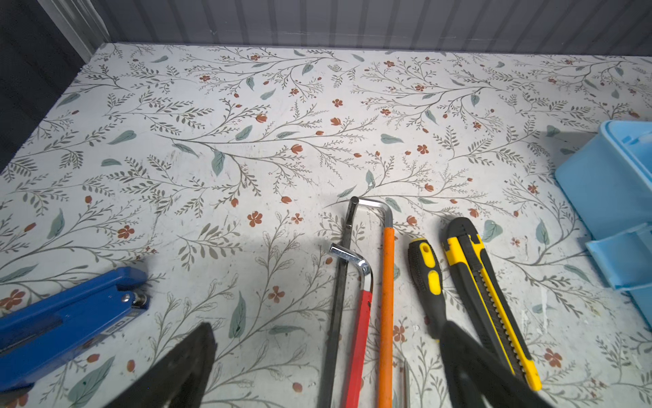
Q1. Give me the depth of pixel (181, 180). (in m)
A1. 0.268 metres

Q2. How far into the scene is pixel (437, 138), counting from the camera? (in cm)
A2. 32.8 centimetres

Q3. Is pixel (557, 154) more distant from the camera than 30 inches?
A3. no

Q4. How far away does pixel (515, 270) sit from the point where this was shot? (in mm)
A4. 239 millimetres

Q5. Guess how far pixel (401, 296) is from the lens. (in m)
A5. 0.220 metres

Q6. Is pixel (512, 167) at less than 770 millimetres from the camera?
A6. yes

